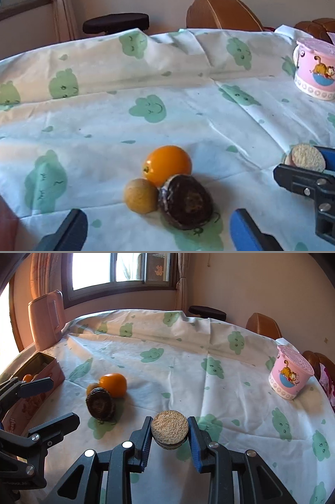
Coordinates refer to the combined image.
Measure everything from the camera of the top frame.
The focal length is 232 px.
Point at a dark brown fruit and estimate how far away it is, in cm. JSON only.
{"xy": [186, 201], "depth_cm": 14.8}
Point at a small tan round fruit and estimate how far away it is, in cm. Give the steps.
Position in the image: (141, 195)
Edges: (140, 214), (140, 177)
Size in the image = 214 − 177 = 37 px
Real size ≈ 2.6 cm
Distance = focal length × real size / size in the image = 232 × 2.6 / 37 = 16.3 cm
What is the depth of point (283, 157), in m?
0.204
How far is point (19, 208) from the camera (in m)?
0.167
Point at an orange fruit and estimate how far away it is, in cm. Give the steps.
Position in the image: (167, 164)
Edges: (142, 174), (188, 154)
Size in the image = √((188 − 142)² + (174 − 154)²) = 50 px
Real size ≈ 3.8 cm
Distance = focal length × real size / size in the image = 232 × 3.8 / 50 = 17.6 cm
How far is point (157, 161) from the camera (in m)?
0.170
